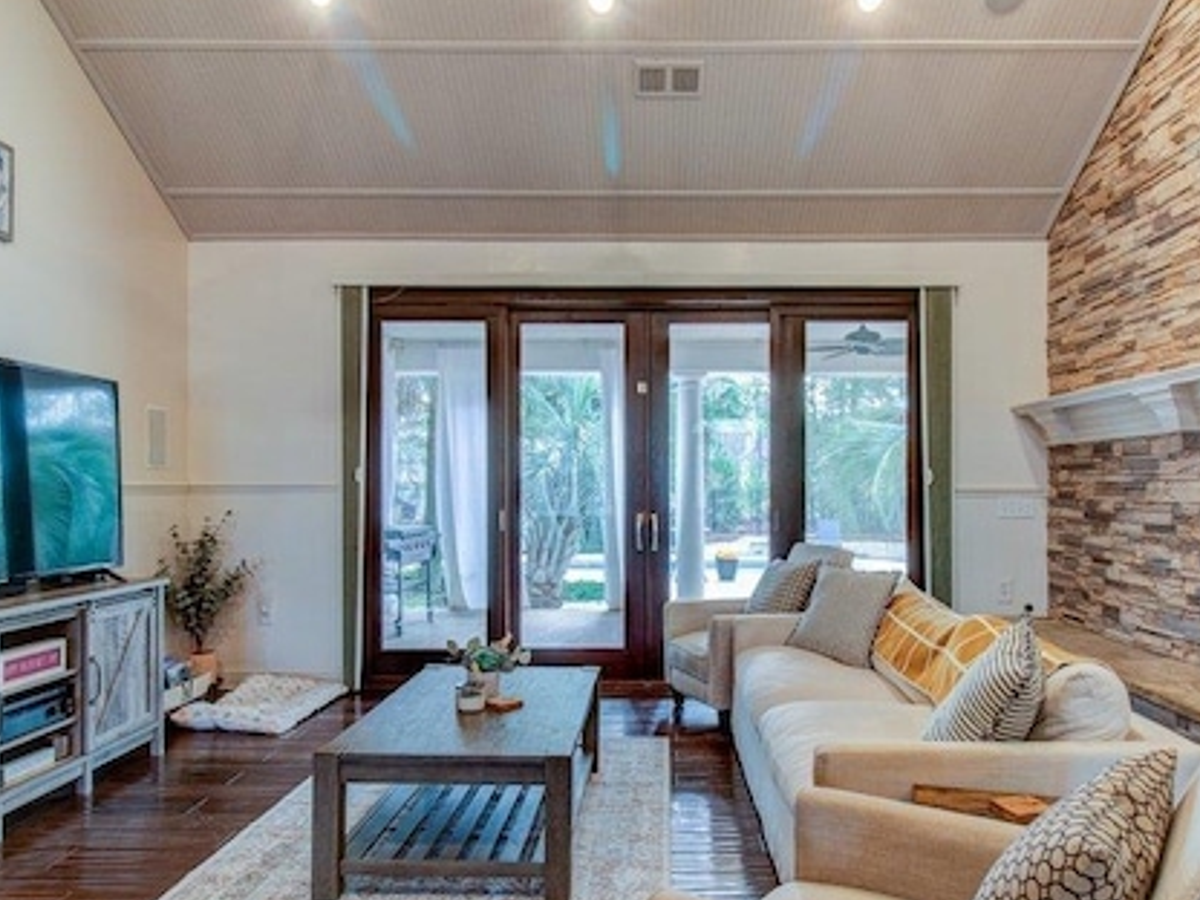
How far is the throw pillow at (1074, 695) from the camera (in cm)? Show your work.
Opposite edges: (1039, 711), (1133, 711)
Real size ≈ 22.1 cm
Size in the image = 1133 - 1039 = 94 px
Focal length ≈ 980 px
Distance from the camera = focal length · real size / size in the image = 980 · 22.1 / 94 = 230.4 cm
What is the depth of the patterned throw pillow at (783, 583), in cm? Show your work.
Opposite edges: (748, 611), (819, 562)
Real size ≈ 42.5 cm
Size in the image = √((819 - 748)² + (611 - 562)²) = 86 px
Distance from the camera = focal length · real size / size in the image = 980 · 42.5 / 86 = 484.3 cm
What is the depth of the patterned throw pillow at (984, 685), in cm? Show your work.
Opposite edges: (1029, 621), (938, 742)
Real size ≈ 35.3 cm
Size in the image = √((1029 - 938)² + (742 - 621)²) = 151 px
Distance from the camera = focal length · real size / size in the image = 980 · 35.3 / 151 = 229.1 cm
